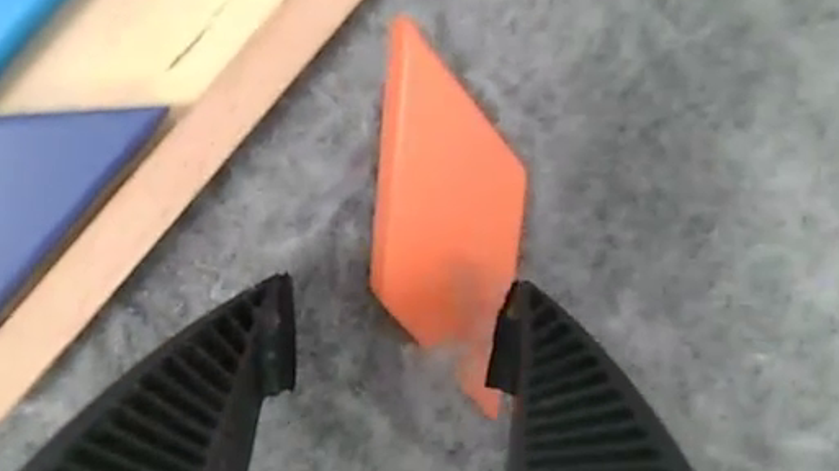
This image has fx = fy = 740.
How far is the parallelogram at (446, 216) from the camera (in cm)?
14.3
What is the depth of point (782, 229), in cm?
15.4
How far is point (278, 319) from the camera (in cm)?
11.7
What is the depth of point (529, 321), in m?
0.114
